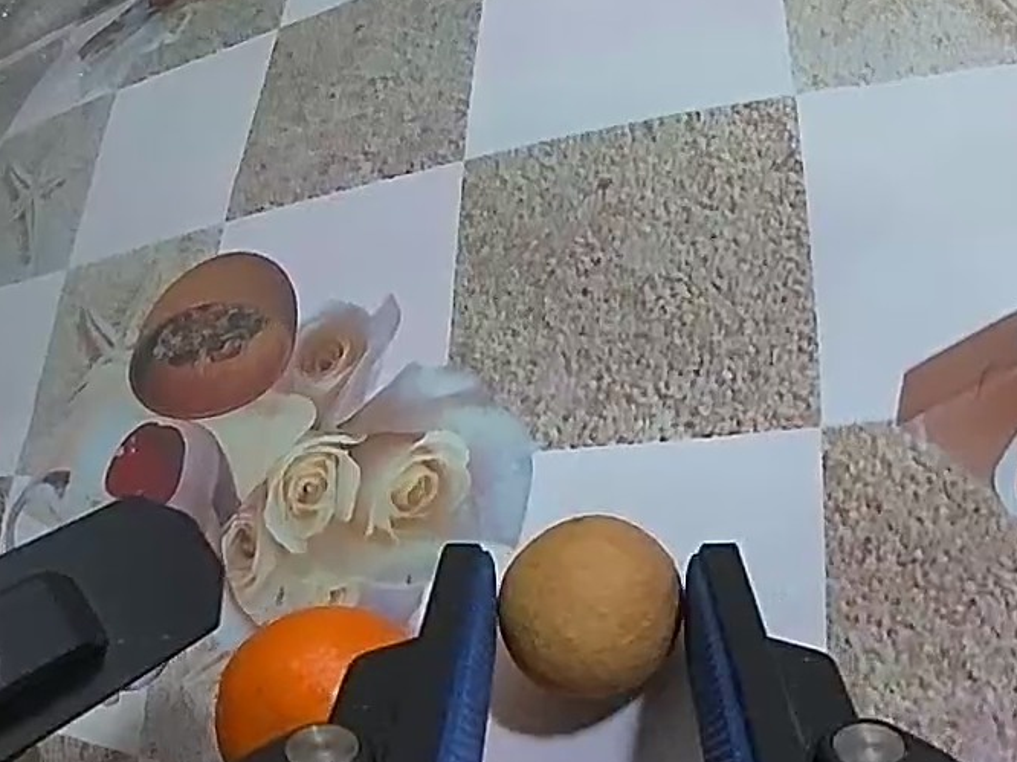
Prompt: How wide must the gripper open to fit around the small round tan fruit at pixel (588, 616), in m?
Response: I'd put it at 0.025 m.

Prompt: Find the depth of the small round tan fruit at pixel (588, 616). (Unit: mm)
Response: 116 mm.

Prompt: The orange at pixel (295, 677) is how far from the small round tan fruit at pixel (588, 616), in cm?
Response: Just about 4.1 cm.

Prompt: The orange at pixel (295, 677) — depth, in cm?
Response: The orange at pixel (295, 677) sits about 11.7 cm away.

